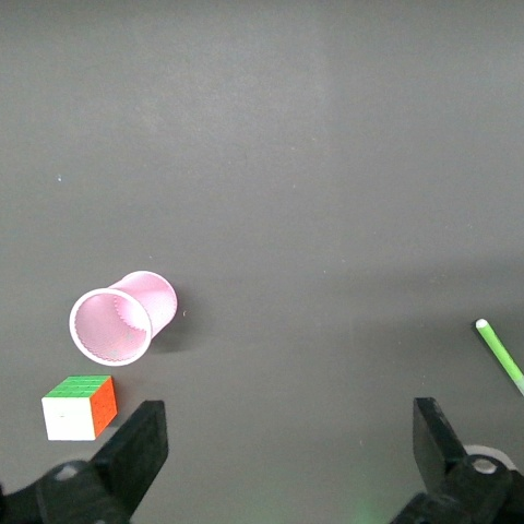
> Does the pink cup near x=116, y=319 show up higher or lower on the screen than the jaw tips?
higher
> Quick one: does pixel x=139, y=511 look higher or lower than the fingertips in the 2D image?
lower
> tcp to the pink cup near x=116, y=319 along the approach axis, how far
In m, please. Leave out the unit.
0.372
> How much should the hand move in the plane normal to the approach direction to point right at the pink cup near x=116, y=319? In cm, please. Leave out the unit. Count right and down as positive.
[-24.8, 3.8]
